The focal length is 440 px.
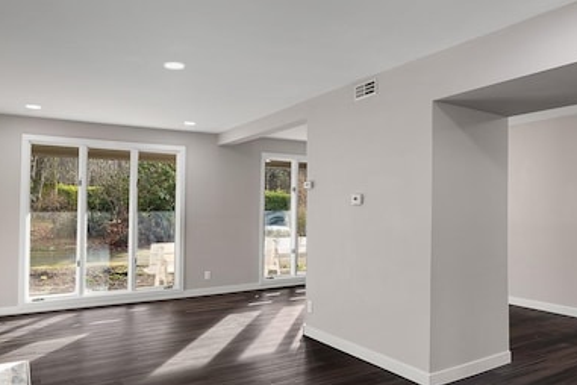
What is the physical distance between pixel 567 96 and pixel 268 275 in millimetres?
5574

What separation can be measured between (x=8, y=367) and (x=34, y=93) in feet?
9.08

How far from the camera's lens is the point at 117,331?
5064 millimetres

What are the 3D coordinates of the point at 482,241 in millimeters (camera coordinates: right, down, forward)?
(1686, 431, 3767)

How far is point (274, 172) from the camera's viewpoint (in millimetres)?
8007

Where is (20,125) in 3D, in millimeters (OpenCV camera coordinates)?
(-3505, -870, 6053)

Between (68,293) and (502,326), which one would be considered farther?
(68,293)

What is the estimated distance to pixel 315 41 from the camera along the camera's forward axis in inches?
129

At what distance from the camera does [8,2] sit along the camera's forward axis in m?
2.78

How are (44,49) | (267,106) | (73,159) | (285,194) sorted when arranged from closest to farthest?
1. (44,49)
2. (267,106)
3. (73,159)
4. (285,194)

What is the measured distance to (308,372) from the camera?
372 centimetres

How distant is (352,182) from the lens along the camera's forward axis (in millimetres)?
4284

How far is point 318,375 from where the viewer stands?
12.0 feet

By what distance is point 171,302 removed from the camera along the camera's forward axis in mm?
6648

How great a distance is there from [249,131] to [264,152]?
1458 mm

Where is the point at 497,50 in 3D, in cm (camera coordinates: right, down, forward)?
(141, -94, 297)

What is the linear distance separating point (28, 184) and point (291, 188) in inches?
161

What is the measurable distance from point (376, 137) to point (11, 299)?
5.11 metres

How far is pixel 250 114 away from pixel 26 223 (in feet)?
10.8

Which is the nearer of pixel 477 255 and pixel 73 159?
pixel 477 255

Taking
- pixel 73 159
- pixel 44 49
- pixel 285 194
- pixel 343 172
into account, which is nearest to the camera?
pixel 44 49

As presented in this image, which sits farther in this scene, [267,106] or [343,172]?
[267,106]

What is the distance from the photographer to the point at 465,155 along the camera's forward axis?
3.66 metres
